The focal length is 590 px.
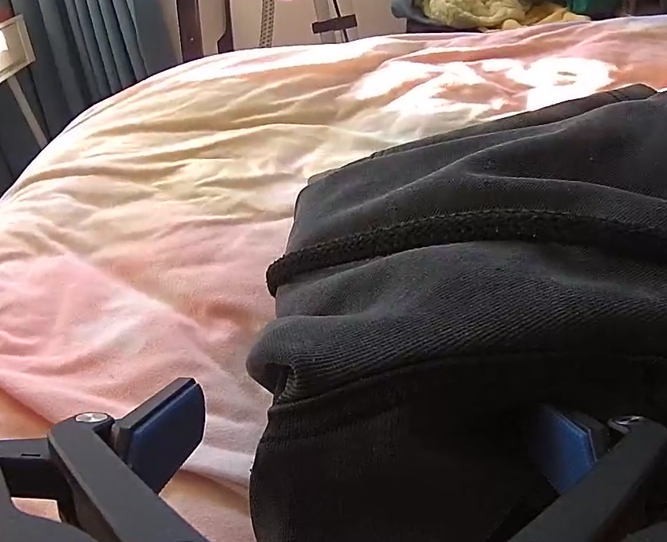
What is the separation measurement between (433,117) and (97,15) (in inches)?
59.95

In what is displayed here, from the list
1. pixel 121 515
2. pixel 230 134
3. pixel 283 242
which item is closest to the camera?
pixel 121 515

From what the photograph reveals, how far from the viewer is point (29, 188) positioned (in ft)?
1.623

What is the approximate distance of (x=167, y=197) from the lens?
0.433 meters

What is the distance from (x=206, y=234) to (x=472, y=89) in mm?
284

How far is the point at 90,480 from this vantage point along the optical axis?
0.261ft

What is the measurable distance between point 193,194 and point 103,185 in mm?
94

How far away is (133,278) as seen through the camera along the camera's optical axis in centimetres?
35.3

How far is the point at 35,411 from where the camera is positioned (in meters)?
0.262

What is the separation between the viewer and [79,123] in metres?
0.597

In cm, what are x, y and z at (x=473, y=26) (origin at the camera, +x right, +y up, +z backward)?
(34.1, 59.9, -132.2)

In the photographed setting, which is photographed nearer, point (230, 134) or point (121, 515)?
point (121, 515)

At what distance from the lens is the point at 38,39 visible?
1.616m

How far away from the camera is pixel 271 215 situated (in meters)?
0.388

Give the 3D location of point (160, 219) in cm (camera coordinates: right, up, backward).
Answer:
(-12.4, 3.6, -40.6)

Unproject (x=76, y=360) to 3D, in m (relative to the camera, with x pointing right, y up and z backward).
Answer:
(-0.137, -0.048, -0.289)

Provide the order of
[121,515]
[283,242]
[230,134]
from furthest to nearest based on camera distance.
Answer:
[230,134], [283,242], [121,515]

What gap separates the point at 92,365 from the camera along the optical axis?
11.33 inches

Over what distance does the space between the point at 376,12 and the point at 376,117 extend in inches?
51.55

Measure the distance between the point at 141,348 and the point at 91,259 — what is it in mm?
119

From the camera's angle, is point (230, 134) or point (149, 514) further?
point (230, 134)

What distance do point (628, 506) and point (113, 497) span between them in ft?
0.241
